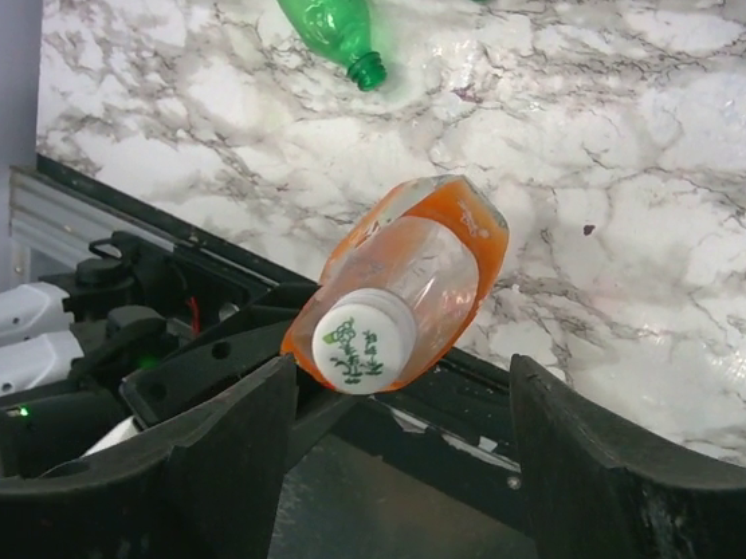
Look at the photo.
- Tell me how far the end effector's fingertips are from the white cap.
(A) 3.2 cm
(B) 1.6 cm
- B
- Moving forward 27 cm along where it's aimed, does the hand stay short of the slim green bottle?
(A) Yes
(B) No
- A
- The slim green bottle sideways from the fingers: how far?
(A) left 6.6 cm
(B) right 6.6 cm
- A
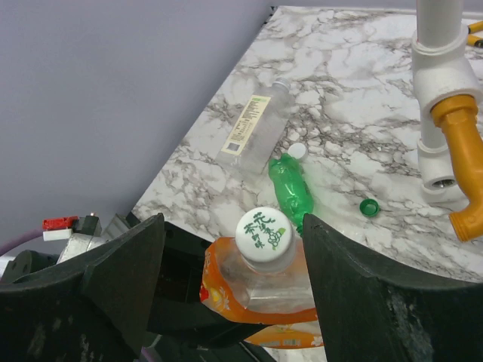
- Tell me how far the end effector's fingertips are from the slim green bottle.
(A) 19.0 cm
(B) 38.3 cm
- B
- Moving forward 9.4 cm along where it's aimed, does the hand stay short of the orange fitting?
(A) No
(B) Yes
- A
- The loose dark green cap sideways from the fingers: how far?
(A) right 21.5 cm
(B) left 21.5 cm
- A
